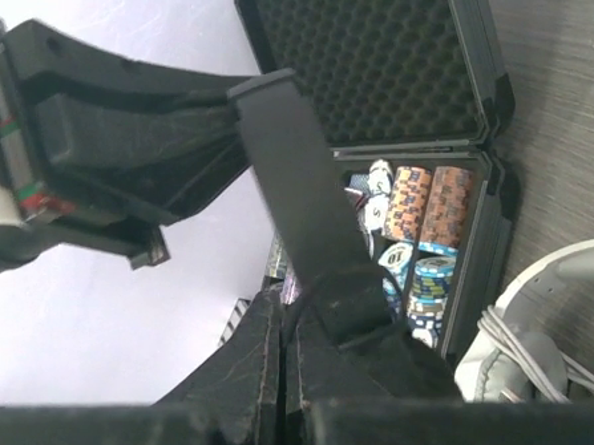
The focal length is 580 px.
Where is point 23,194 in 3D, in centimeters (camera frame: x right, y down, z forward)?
(-8.6, -0.9, 18.0)

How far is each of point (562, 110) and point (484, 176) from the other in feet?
0.298

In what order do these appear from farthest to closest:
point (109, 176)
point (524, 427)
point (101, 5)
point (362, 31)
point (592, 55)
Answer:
point (101, 5) → point (362, 31) → point (592, 55) → point (109, 176) → point (524, 427)

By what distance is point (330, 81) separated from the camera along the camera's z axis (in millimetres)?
658

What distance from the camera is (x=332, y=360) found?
9.7cm

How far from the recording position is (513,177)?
1.612 ft

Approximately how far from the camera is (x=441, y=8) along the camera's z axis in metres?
0.481

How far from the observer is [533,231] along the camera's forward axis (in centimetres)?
48.8

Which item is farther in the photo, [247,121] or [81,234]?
[81,234]

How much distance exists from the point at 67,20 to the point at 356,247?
59.9 centimetres

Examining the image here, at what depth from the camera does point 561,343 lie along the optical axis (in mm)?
442

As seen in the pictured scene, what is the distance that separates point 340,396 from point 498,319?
34.8 cm

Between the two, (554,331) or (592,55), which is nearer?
(554,331)

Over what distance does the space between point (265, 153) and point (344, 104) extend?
1.627 feet

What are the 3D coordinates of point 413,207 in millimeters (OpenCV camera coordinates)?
(108, -13, 530)

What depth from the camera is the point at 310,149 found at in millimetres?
174

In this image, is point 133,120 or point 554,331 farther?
point 554,331

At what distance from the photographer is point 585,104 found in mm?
475

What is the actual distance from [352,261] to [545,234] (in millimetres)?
363

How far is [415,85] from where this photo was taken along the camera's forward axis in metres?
0.548

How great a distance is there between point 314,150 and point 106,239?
0.100 m

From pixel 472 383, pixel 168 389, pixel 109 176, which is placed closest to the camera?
pixel 109 176

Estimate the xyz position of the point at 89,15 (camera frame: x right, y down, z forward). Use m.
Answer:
(-0.235, -0.234, 0.655)
